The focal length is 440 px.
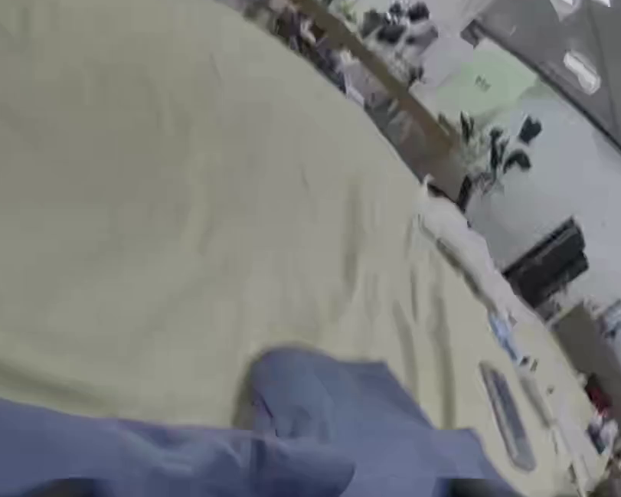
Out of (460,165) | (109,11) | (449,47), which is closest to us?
(109,11)

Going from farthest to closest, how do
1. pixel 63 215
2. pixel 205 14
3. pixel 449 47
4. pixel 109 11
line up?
pixel 449 47 > pixel 205 14 > pixel 109 11 > pixel 63 215

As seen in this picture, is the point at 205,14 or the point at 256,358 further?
the point at 205,14

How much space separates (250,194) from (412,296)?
242mm

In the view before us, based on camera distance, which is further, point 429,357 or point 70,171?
point 429,357

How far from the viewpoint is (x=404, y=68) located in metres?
4.560

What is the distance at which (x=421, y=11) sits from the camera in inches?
164.10

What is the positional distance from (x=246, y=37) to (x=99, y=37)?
0.534 m

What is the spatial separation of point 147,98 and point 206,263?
0.555 feet

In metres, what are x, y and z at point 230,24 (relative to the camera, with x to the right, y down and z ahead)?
(-0.152, -0.457, 0.803)

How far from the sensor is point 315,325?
1.021 feet

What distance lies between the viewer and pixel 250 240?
1.033 feet

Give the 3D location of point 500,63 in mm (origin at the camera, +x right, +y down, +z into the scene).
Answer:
(2490, -2420, 5078)

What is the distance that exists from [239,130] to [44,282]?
0.311 meters

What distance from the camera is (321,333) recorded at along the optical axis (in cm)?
31.0

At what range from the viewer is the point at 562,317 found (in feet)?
10.927

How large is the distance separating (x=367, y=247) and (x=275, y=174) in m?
0.139

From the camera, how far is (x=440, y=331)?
0.506 metres

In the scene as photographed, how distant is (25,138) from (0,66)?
0.072 m

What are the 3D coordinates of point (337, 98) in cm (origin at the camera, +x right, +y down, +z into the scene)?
(7.5, -39.6, 111.4)

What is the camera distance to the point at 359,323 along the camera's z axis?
0.365 m

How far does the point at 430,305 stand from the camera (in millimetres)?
531

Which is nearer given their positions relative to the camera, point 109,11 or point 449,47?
point 109,11
